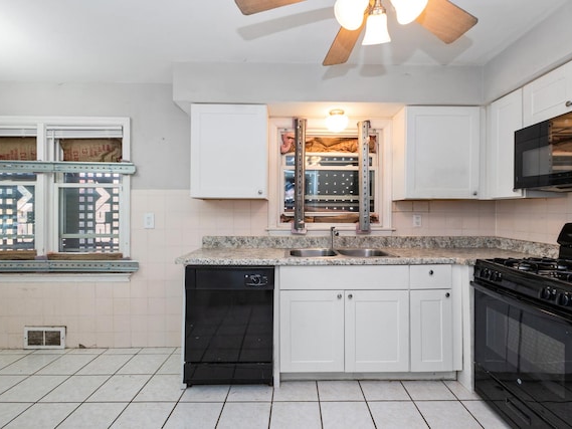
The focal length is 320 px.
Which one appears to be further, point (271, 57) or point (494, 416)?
point (271, 57)

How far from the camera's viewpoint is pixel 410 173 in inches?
94.9

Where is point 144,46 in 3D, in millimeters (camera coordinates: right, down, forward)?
(-951, -1128, 2165)

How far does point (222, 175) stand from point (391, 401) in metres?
1.87

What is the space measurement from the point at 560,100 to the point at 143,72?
9.26ft

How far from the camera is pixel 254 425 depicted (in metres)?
1.74

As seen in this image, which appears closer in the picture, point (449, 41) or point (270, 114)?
point (449, 41)

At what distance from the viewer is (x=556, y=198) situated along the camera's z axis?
214 cm

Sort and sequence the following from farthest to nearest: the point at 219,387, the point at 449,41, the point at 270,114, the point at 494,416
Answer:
the point at 270,114 → the point at 219,387 → the point at 494,416 → the point at 449,41

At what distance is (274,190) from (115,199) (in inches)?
54.8

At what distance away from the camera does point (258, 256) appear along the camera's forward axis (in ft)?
7.19

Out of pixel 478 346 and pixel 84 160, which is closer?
pixel 478 346

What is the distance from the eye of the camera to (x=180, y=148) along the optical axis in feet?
9.08

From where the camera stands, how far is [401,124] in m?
2.49

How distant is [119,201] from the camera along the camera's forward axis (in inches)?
110

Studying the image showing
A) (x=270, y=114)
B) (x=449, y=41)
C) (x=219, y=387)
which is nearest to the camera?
(x=449, y=41)

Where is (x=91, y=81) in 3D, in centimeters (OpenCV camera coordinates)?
(-164, -112, 274)

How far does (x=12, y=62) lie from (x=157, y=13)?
145 cm

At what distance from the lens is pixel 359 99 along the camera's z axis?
2.34 metres

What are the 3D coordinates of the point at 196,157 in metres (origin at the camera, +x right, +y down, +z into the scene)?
(-0.66, -0.42, 2.38)

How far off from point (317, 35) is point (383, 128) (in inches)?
41.9

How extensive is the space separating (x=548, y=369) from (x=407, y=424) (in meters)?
0.75

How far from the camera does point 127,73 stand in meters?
2.58
